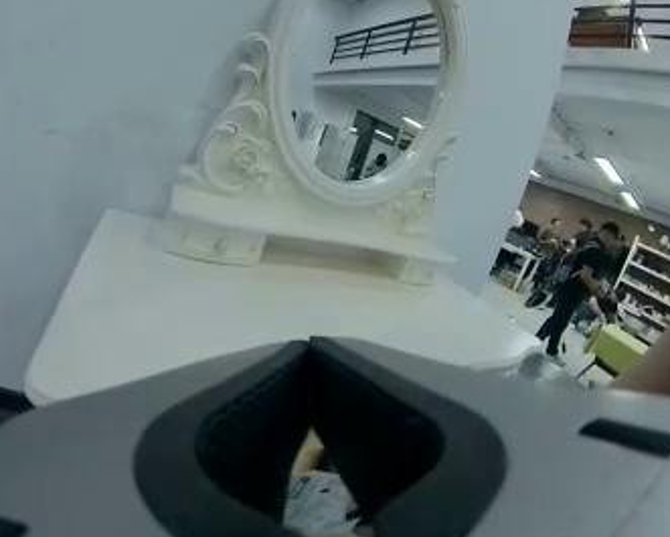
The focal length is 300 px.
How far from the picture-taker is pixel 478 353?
0.592 meters

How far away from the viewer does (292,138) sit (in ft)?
1.916

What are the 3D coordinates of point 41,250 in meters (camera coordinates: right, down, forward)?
(-0.617, 0.000, 0.490)

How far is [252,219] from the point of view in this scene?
53.9 cm

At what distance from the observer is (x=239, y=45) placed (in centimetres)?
47.9

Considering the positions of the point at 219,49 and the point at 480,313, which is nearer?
the point at 219,49

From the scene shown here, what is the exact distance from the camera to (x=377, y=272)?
2.654 ft

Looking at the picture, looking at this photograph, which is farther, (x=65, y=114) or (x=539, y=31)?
(x=539, y=31)

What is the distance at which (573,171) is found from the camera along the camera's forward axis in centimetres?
410.8

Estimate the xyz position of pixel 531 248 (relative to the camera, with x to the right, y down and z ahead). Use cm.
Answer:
(339.6, -20.8, 491.8)

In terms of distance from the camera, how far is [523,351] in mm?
669

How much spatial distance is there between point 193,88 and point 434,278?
29.93 inches

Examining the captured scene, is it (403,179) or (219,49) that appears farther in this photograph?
(403,179)

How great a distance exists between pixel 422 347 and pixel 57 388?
1.684 ft

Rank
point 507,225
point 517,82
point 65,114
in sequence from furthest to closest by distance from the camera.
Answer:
1. point 507,225
2. point 517,82
3. point 65,114

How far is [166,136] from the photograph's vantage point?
1.680ft

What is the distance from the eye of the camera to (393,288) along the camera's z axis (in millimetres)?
750

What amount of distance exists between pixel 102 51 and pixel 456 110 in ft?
2.885

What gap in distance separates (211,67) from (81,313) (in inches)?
19.43

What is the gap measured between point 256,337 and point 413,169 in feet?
2.021

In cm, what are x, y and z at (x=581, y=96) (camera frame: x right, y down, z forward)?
(255.4, -154.2, 230.8)

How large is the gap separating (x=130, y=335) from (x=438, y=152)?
0.821 meters

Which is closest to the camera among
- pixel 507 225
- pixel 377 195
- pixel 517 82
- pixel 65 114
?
pixel 65 114
